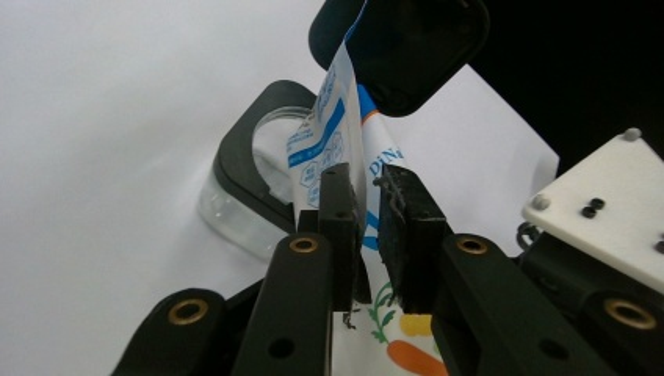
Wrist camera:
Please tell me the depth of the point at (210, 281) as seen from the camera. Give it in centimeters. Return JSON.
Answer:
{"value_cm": 20.9}
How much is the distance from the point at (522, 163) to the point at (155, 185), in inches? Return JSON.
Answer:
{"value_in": 15.8}
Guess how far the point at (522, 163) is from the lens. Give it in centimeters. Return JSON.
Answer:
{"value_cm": 41.7}
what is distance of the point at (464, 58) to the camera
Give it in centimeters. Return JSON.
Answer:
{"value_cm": 16.9}
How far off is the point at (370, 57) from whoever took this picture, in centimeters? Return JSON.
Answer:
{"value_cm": 17.9}
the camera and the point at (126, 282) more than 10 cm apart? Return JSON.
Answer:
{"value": true}
